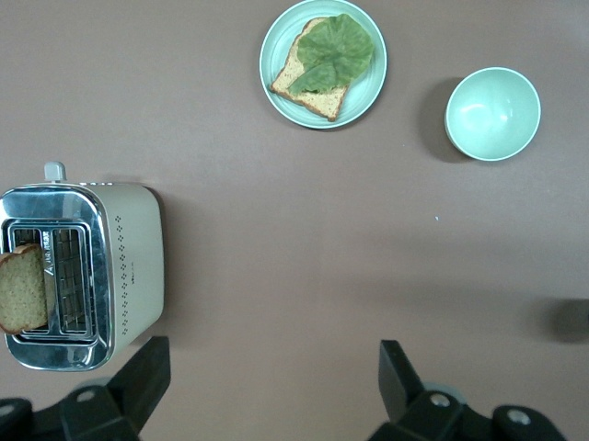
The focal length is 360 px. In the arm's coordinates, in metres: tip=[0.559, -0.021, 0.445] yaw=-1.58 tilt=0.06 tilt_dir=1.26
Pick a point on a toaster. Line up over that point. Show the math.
Toaster: pixel (125, 262)
Going straight down, the gripper lands at: (308, 242)
Gap right in the image ≈ -0.247 m
Gap up in the image ≈ -0.008 m
Image right, in the arm's axes = (cos(yaw), sin(yaw)) = (cos(-1.58), sin(-1.58)) = (-0.009, -1.000)
Image up, in the arm's axes = (-sin(yaw), cos(yaw)) = (1.000, -0.009)
Move = gap right × image right + gap up × image up = -0.247 × (-0.009, -1.000) + (-0.008) × (1.000, -0.009) = (-0.006, 0.247) m
Goal = tip + move = (0.559, -0.021) + (-0.006, 0.247) = (0.553, 0.226) m
Length of the move = √((-0.006)² + 0.247²) = 0.247 m
Already lined up (within 0.02 m)? 0.247 ≥ 0.02, so no
